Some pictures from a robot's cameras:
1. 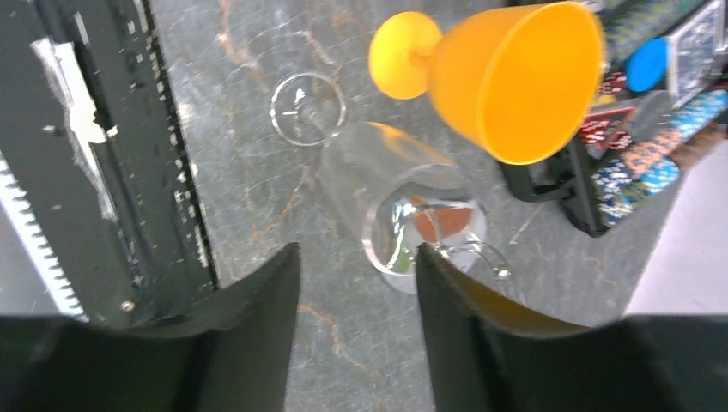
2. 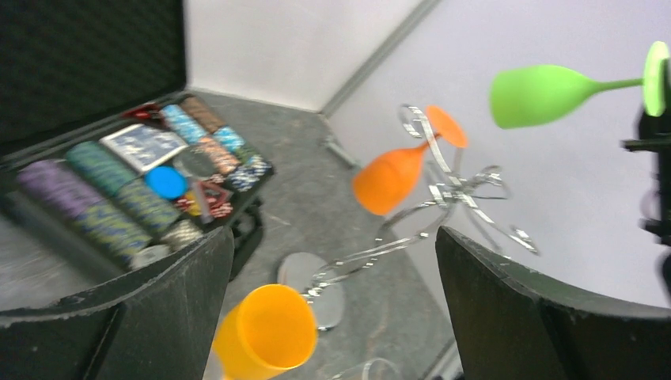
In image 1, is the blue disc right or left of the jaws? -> right
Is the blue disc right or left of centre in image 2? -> left
